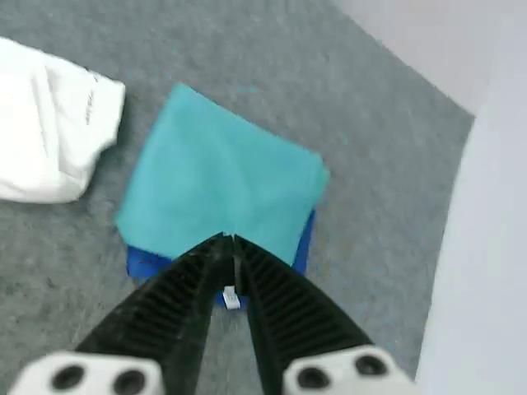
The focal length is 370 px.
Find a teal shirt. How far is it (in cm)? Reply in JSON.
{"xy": [222, 178], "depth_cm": 32.1}
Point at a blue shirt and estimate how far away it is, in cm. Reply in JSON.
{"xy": [142, 261], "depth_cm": 29.9}
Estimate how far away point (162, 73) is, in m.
0.339
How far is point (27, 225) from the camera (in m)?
0.284
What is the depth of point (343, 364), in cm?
7.7
